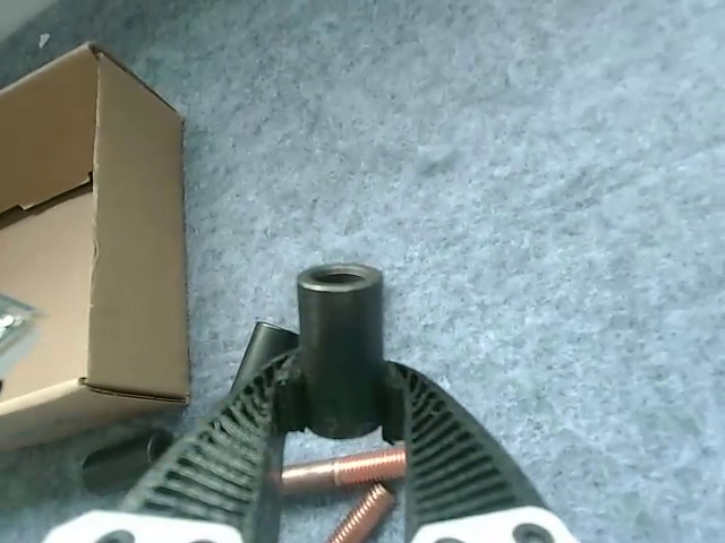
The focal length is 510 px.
**distance camera point (253, 523)**
7.7 centimetres

**Give the depth of point (315, 326) relative to the camera.**
10.8 centimetres

**How distant is the cardboard box at pixel (135, 249) from the black sleeve at pixel (338, 329)?**
13.5 centimetres

**Not the pixel distance, the real one: how far is point (495, 138) from point (315, 326)?**
12.2 centimetres

**Taking 8.1 centimetres as the threshold, is point (689, 157) beyond it from the camera? Return a boolean.**
true

**Work out how far the black sleeve at pixel (338, 329) is from the camera's viewpoint.**
10.7 centimetres

**So how far away from us is the cardboard box at pixel (135, 249) in this picture?**
20.7 centimetres

**Which of point (117, 456) and point (335, 482) is the camera farther from?**
point (117, 456)

